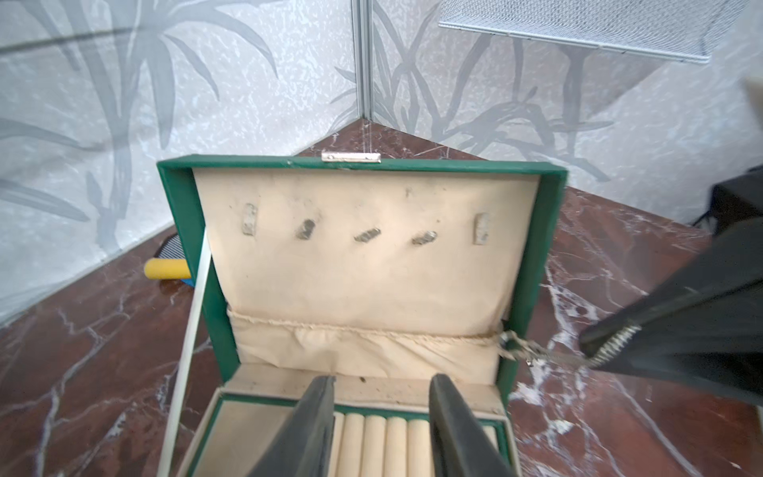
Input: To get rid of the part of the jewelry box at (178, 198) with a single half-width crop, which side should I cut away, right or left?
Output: left
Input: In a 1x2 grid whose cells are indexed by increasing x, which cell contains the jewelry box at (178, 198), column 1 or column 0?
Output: column 0
